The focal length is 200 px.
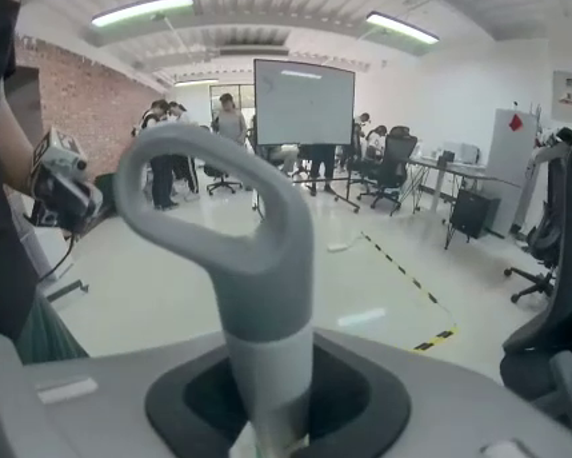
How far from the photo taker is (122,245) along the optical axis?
1.88 m

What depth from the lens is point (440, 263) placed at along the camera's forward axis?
4.864ft

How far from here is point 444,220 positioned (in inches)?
87.59

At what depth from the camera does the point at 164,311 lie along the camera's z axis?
44.30 inches

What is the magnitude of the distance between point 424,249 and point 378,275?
0.72 meters

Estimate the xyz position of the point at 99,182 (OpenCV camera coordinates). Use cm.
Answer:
(-286.8, -72.7, 238.4)

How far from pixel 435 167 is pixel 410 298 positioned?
130.8 centimetres

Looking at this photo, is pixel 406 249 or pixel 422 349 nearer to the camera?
pixel 422 349

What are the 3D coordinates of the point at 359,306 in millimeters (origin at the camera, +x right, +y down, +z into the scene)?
(456, 479, 1164)

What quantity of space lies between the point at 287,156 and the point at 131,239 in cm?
294.8

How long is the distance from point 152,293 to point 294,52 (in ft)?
18.28

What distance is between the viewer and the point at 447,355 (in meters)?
0.78

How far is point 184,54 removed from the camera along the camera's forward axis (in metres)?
3.23

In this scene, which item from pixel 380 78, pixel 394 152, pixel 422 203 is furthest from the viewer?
pixel 380 78

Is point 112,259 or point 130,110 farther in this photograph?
point 130,110

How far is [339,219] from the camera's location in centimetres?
233.9

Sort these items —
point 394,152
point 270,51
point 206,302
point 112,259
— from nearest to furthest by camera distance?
point 206,302 → point 112,259 → point 394,152 → point 270,51

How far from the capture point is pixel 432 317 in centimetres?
102.2

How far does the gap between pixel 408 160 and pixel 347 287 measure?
5.542 feet

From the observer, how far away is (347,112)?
7.142 ft

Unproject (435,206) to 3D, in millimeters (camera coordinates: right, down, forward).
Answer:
(1999, -306, 2338)

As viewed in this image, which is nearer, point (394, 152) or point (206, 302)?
point (206, 302)

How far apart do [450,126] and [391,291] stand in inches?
131.70
